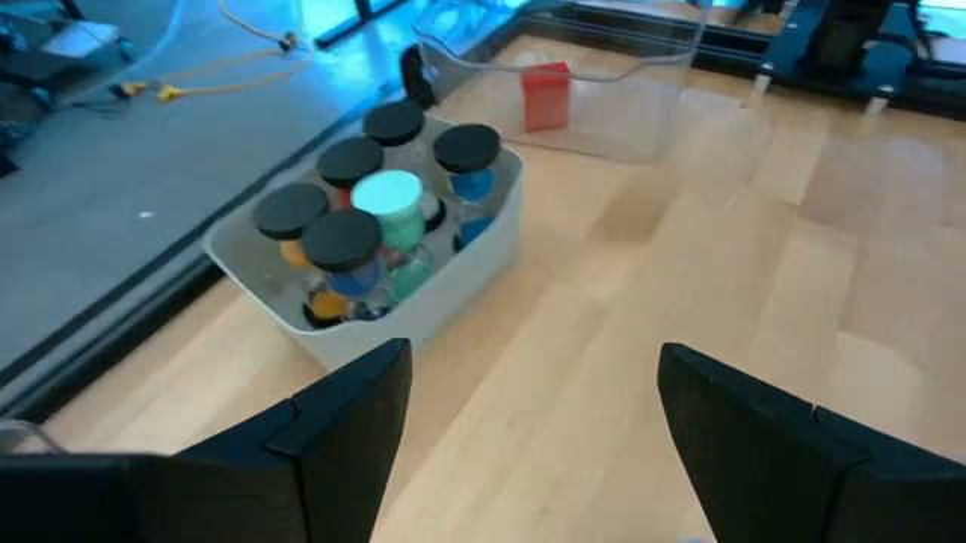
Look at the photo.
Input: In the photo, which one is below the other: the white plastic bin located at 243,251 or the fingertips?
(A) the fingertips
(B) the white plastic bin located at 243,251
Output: (A)
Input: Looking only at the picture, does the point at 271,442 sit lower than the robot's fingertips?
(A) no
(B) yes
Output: (B)
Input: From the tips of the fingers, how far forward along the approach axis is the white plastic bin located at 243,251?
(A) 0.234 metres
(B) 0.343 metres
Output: (A)
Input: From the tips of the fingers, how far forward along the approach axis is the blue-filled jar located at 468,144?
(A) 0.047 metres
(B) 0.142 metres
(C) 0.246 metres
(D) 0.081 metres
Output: (C)
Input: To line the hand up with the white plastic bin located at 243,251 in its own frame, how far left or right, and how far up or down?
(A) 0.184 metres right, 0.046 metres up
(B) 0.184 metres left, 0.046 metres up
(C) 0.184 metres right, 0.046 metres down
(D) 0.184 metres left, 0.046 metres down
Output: (D)
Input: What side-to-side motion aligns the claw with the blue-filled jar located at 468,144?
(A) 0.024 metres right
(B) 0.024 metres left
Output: (B)
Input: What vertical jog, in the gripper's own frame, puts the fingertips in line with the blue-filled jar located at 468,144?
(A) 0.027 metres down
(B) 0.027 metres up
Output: (B)
